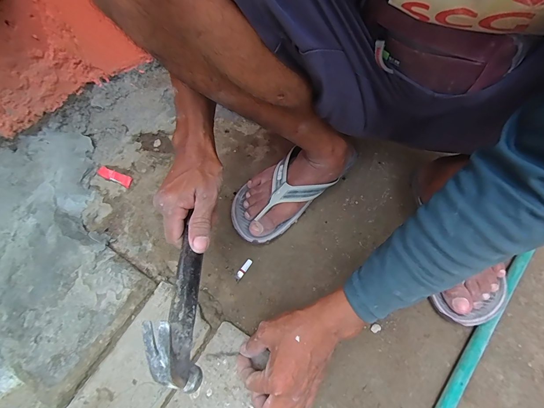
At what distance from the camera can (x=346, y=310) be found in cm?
30.8

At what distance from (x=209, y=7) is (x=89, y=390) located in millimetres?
456

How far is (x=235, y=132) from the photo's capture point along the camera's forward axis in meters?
0.626

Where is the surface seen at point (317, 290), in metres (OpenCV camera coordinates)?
(0.069, 0.131, 0.448)

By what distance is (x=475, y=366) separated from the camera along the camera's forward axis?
375 mm

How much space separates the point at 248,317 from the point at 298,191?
20.7cm

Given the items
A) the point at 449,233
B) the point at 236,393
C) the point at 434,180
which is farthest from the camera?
the point at 434,180

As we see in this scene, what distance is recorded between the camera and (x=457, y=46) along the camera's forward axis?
27.6cm

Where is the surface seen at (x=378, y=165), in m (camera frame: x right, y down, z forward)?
(0.209, -0.075, 0.580)

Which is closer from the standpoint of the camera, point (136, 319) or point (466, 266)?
point (466, 266)

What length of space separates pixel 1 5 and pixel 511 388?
91.1 cm

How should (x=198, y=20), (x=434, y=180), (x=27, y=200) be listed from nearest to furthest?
(x=198, y=20), (x=434, y=180), (x=27, y=200)

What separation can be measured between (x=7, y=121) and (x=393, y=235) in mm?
689

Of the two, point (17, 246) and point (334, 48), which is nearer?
point (334, 48)

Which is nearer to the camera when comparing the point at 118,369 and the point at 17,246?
the point at 118,369

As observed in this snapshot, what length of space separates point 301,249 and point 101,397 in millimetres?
333

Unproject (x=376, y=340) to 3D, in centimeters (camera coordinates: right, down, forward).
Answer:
(14.3, 18.8, 40.6)

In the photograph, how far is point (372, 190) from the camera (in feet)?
1.799

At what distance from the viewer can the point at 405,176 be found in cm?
55.8

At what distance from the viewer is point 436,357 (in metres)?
0.394

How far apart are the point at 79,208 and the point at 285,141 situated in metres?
0.404

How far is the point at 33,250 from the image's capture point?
0.474 metres

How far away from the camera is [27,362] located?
0.397 metres
